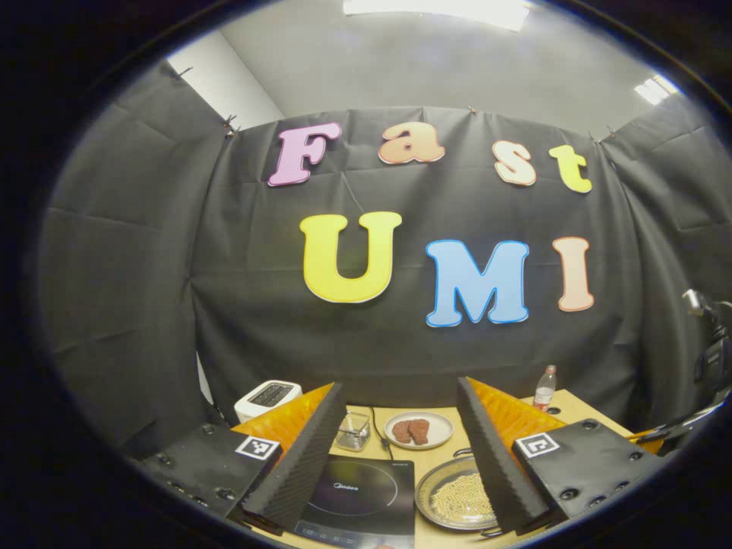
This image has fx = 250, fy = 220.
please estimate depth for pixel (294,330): 860 millimeters.
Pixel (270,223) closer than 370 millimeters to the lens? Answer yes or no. No.
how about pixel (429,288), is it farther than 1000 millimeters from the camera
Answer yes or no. No.
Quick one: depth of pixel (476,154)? 815 millimeters.
